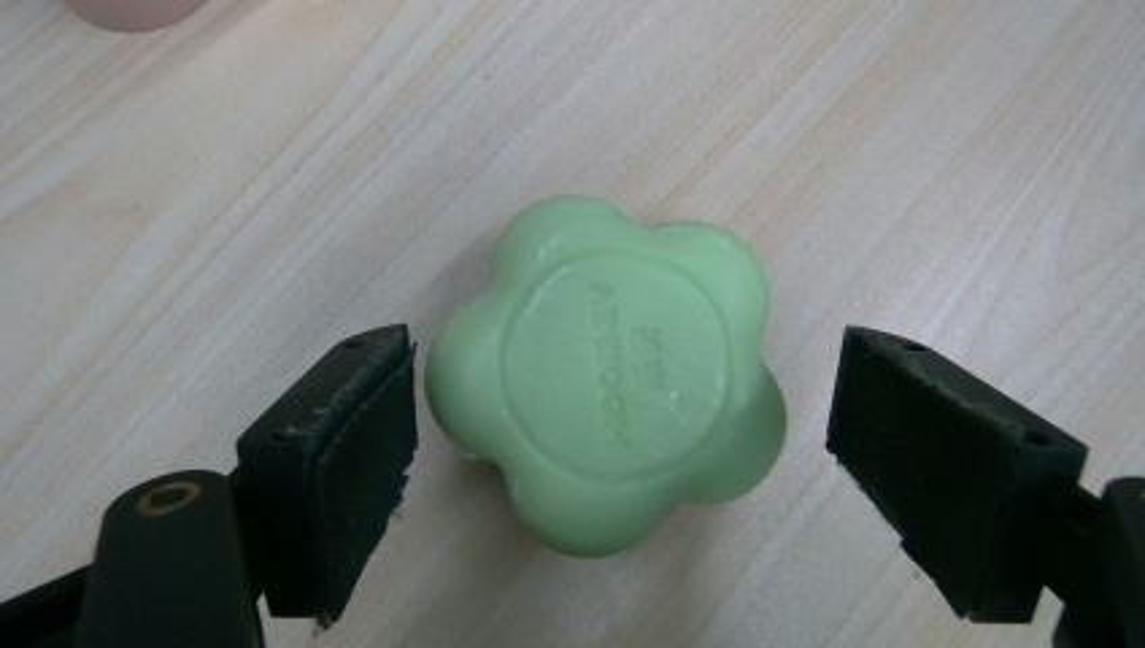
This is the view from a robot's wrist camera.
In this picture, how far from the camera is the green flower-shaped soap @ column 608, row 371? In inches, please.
Maybe 3.8 inches.
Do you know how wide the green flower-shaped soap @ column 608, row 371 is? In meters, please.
Maybe 0.057 meters.
